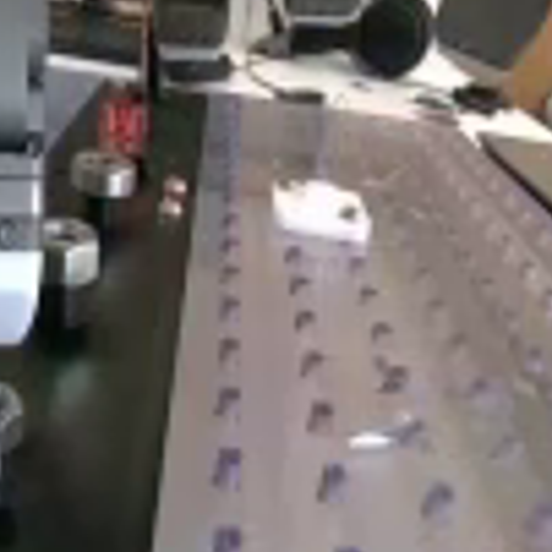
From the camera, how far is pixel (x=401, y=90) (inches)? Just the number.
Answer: 41.5
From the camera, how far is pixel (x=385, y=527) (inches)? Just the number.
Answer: 6.7
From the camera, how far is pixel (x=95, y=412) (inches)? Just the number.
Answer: 6.7
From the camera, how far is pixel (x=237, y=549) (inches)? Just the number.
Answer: 6.1
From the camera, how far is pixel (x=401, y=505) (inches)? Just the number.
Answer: 7.0
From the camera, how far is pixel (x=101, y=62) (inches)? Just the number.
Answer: 36.6
